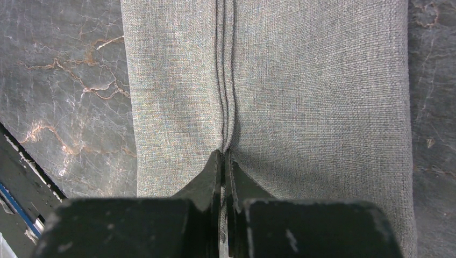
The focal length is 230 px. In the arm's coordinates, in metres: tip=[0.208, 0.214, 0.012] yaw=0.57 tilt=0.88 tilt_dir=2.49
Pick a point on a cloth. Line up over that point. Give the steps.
Cloth: at (270, 78)
Going straight down, the gripper lands at: (224, 155)
Offset right in the image ≈ 0.030 m
Offset up in the image ≈ 0.047 m
Image right, in the arm's axes = (cos(yaw), sin(yaw)) = (cos(0.57), sin(0.57)) = (0.842, 0.540)
Image up, in the arm's axes = (-sin(yaw), cos(yaw)) = (-0.540, 0.842)
Move = offset right × image right + offset up × image up = 0.030 × (0.842, 0.540) + 0.047 × (-0.540, 0.842) = (0.000, 0.056) m
New position = tip + move = (0.208, 0.214) + (0.000, 0.056) = (0.208, 0.270) m
Length of the move = √(0.000² + 0.056²) = 0.056 m
Lined up before moving (within 0.02 m)? 0.056 ≥ 0.02, so no
